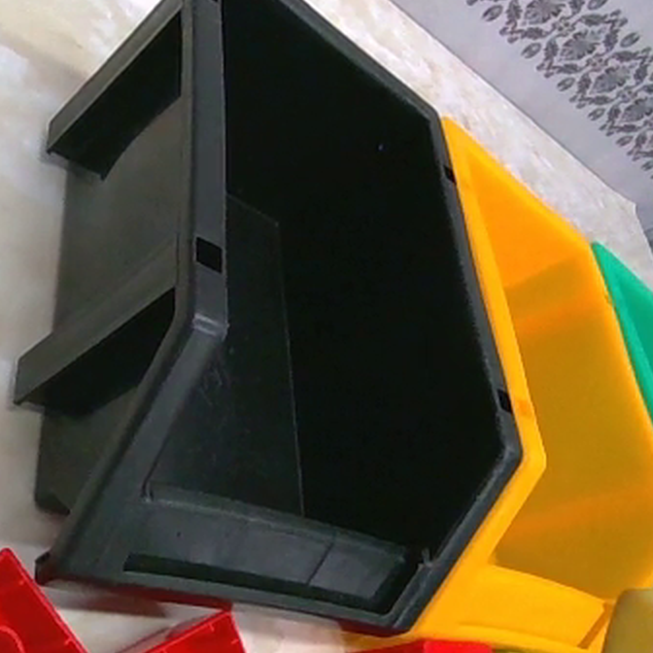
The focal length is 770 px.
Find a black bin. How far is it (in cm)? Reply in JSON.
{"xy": [263, 376], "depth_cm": 27.6}
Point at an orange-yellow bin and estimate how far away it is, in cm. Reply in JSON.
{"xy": [587, 523], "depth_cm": 30.6}
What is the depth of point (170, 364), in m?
0.148
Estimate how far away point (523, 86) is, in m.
0.646
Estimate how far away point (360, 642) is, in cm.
24.6
